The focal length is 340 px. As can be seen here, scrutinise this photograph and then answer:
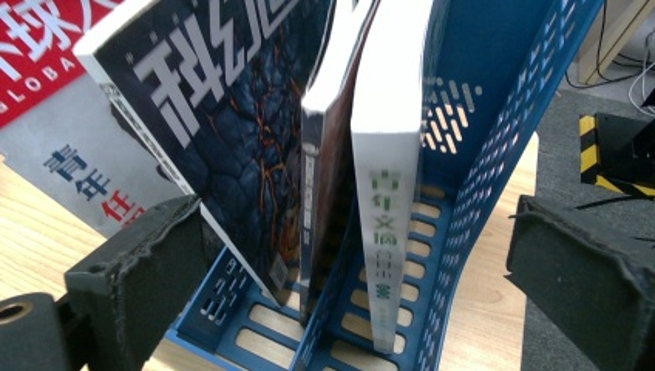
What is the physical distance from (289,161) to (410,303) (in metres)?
0.173

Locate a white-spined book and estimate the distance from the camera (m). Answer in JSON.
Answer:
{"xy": [391, 178], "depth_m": 0.094}

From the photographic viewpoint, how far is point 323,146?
95 millimetres

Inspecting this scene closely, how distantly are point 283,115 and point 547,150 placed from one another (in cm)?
121.7

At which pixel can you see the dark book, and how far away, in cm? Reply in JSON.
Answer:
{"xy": [232, 132], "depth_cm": 18.2}

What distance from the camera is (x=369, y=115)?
82mm

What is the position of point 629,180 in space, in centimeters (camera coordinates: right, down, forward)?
(95.6, -1.6, 104.9)

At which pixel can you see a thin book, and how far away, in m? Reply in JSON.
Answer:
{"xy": [325, 169], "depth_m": 0.111}

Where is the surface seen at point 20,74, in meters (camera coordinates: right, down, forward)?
(-0.161, -0.058, 0.176)

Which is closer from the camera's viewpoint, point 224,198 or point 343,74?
point 343,74

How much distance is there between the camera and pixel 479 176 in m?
0.263

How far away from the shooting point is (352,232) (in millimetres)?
278

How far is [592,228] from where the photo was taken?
69 mm

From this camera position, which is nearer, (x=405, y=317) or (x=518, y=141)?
(x=518, y=141)

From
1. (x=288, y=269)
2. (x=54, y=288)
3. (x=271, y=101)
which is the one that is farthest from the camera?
(x=54, y=288)

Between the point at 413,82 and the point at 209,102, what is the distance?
10.7cm

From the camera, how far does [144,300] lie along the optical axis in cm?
6.5

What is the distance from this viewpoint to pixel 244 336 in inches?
11.87

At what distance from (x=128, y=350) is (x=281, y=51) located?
19.5 centimetres

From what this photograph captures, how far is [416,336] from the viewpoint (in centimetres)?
29.4
